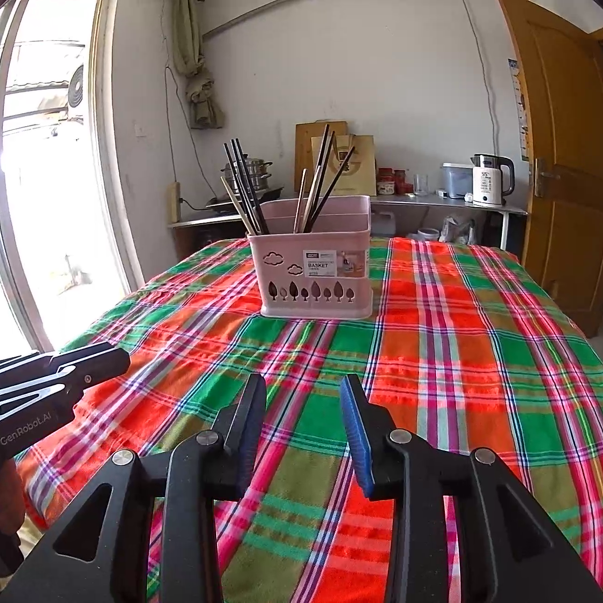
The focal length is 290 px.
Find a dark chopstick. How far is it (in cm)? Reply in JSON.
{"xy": [257, 206], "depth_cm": 35.4}
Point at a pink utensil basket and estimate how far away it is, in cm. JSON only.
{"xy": [314, 275], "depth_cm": 33.7}
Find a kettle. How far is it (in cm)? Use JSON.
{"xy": [489, 191], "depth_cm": 95.4}
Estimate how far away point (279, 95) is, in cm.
139.0
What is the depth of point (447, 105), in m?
1.14
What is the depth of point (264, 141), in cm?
156.5
